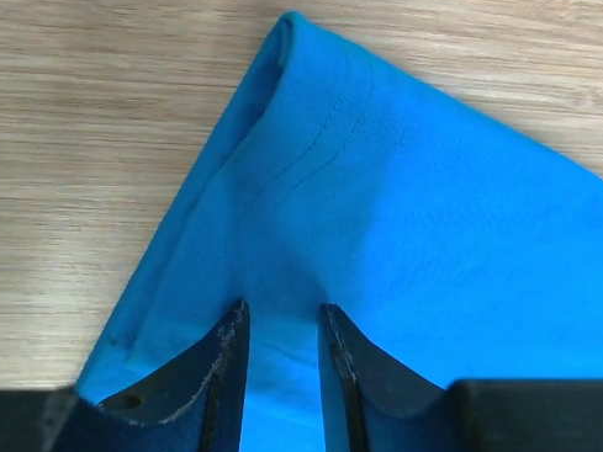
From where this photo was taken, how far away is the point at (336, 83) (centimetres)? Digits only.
12.9
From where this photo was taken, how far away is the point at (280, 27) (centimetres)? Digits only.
12.5
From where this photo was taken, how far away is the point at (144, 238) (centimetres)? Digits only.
14.0
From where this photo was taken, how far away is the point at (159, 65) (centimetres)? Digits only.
12.6
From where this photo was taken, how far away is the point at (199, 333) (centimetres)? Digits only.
14.8
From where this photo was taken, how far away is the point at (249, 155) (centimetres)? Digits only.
13.4
